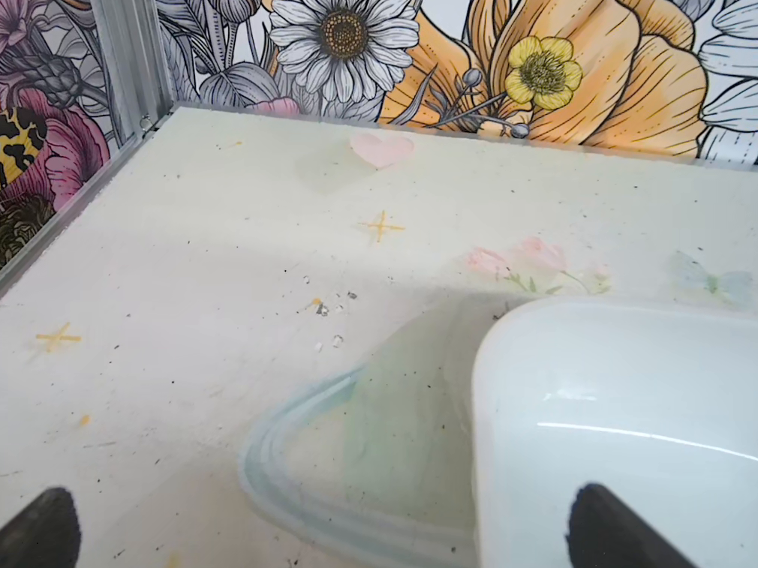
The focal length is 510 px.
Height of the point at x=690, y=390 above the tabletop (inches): 1.3
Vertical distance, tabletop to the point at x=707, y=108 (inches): 0.9
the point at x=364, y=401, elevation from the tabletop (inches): 0.0
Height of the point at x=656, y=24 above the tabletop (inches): 3.2
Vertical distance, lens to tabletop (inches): 8.1
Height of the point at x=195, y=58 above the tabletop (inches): 0.9
